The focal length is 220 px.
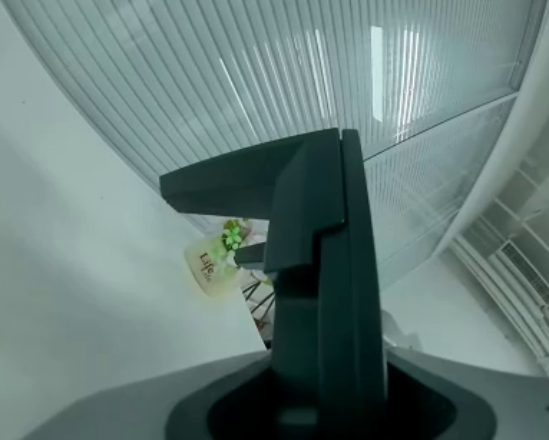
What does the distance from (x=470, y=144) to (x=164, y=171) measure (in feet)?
4.281

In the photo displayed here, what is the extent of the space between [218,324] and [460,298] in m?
3.031

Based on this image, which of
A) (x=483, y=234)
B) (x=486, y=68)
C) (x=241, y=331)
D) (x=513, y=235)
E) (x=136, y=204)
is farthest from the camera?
(x=483, y=234)

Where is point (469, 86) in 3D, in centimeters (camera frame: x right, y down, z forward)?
(68.0, -52.9, 53.7)

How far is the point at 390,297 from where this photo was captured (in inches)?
86.12

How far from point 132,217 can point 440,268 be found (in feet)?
10.209

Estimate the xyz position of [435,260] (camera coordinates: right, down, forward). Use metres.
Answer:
(2.098, 0.513, 2.319)

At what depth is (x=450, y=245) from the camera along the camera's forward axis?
7.065 ft

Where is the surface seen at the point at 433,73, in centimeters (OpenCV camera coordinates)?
(44.2, -45.8, 47.4)

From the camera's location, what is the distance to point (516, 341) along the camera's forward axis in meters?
1.422

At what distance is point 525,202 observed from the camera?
1382 millimetres

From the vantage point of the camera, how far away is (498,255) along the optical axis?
5.127 ft

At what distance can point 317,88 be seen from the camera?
1.454 ft

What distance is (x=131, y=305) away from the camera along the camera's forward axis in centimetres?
24.1

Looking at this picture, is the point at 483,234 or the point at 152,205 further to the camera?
the point at 483,234

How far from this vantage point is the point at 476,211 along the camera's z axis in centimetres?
175.9

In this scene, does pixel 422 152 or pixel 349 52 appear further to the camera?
pixel 422 152

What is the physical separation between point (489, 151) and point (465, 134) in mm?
505

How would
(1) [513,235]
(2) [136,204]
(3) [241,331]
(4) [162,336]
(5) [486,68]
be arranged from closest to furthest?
1. (4) [162,336]
2. (2) [136,204]
3. (3) [241,331]
4. (5) [486,68]
5. (1) [513,235]

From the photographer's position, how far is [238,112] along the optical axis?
43.4 cm

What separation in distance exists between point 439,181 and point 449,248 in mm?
2094

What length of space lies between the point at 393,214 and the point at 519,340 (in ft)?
9.802
